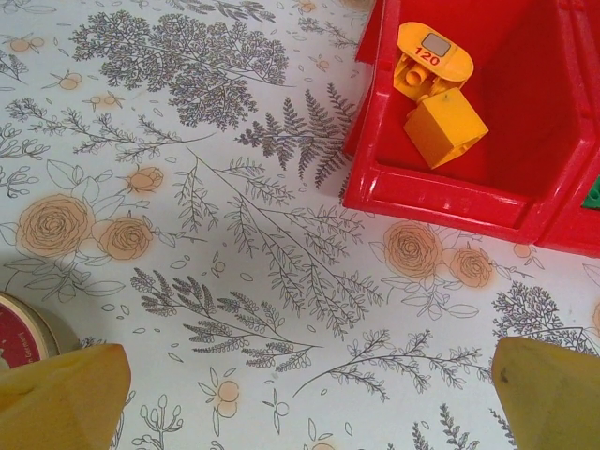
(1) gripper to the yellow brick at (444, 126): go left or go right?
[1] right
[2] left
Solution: [1]
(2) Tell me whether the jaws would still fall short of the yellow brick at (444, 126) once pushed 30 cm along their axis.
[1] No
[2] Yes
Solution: [1]
